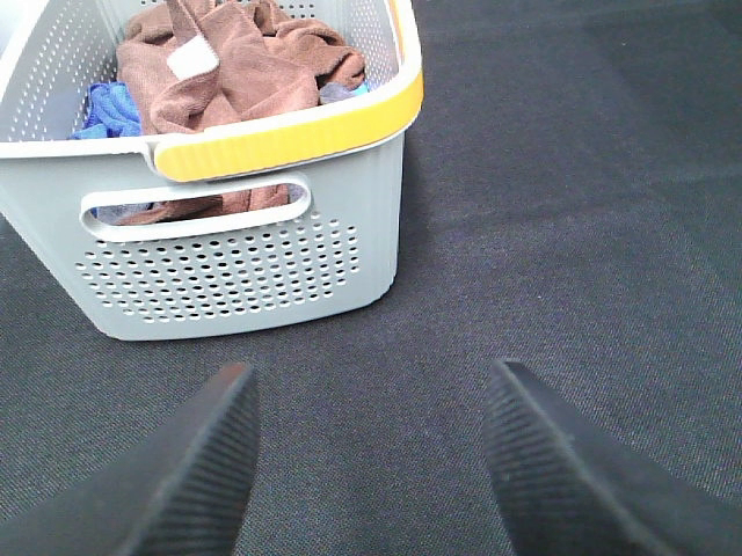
If the blue cloth near (114, 115) were slid straight up to the top edge of the photo, would it still be in the right half?
no

Should a rope on the blue cloth near (114, 115) be pulled leftwards to centre it in the frame?
no

